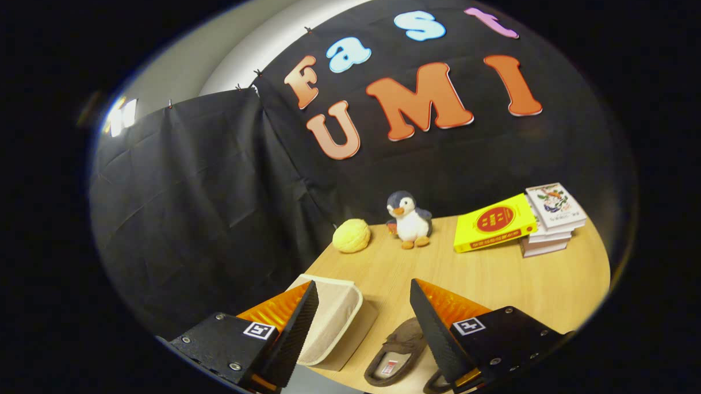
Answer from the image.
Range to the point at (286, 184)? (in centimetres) Approx. 116.4 cm.
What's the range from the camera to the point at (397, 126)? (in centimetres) Approx. 73.6 cm.
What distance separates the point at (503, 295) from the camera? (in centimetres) Approx. 28.3 cm.
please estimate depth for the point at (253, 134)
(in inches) Approx. 41.6 in.
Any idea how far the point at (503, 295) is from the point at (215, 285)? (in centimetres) Approx. 119.3 cm.
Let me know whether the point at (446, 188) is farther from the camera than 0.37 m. Yes.
